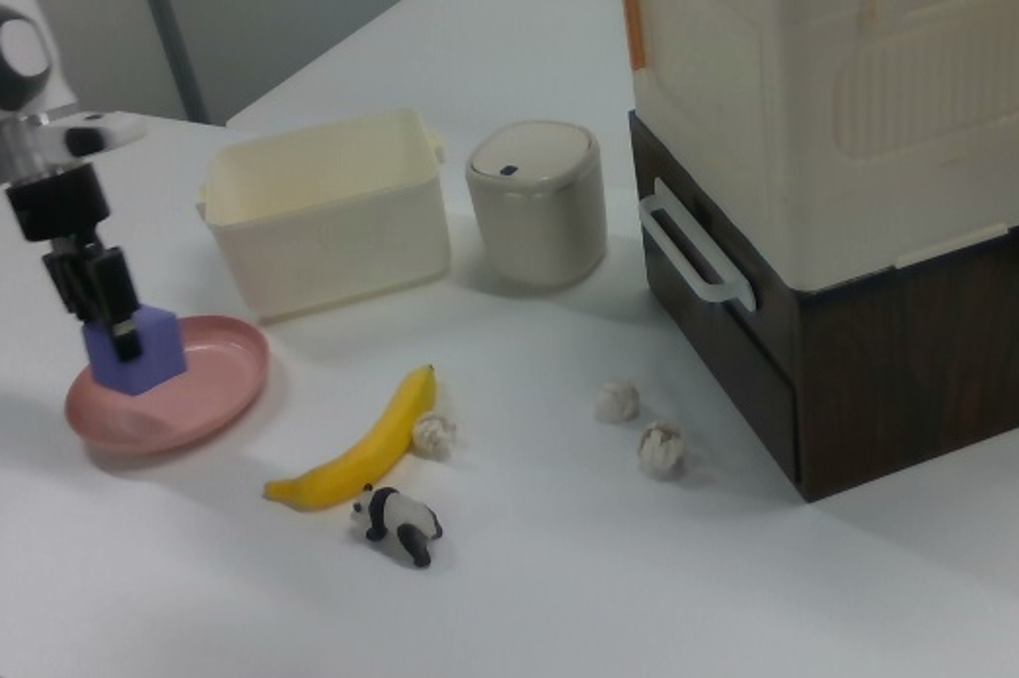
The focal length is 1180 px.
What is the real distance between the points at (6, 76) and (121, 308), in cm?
22.1
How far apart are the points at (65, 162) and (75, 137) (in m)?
0.036
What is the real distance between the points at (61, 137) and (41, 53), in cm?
7.3
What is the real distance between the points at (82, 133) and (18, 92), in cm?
7.7
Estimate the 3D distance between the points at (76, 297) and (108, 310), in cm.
7.8
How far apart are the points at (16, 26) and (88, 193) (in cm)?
16.1
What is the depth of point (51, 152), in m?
0.992
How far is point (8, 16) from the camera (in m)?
0.918
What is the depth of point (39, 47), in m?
0.958
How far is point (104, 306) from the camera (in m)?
1.019
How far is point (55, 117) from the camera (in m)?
0.999
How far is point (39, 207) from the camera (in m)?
1.006
